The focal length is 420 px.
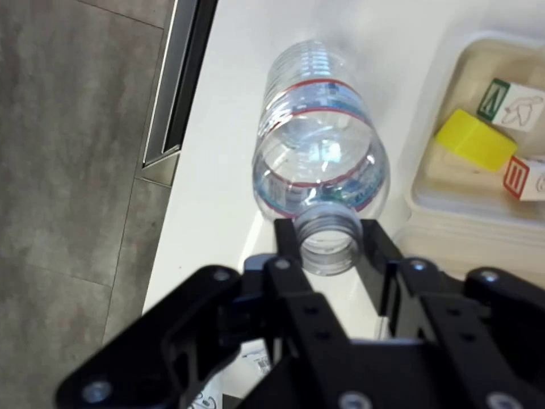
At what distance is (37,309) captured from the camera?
62.04 inches

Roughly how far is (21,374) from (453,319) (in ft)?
6.89

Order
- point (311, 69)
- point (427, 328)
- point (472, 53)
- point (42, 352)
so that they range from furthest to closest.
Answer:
point (42, 352) → point (472, 53) → point (311, 69) → point (427, 328)

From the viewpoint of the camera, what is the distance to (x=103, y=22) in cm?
112.9

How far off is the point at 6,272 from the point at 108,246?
422 mm

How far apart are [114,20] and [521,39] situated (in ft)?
3.62

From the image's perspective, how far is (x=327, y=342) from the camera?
0.288ft

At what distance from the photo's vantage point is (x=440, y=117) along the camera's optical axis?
35.0 cm

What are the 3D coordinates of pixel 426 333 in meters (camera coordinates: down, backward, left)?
(0.030, -0.098, -0.035)

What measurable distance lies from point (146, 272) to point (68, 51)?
2.551ft

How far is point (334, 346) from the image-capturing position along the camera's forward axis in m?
0.09

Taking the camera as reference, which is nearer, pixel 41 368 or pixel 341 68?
pixel 341 68

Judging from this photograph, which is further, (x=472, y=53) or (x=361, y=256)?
(x=472, y=53)

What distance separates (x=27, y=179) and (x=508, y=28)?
1.42 metres

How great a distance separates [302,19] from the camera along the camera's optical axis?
320mm

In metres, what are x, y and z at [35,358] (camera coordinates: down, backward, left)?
(0.648, -1.691, 0.995)

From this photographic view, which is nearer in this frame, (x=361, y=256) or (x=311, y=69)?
(x=361, y=256)

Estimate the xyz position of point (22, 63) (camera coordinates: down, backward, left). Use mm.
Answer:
(-412, -1175, 727)

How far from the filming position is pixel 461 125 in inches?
13.23

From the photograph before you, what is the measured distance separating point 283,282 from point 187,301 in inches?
1.10

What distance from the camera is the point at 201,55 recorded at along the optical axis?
35.2cm

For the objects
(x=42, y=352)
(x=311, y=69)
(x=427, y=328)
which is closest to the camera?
(x=427, y=328)

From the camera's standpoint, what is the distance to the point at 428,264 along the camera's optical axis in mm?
131
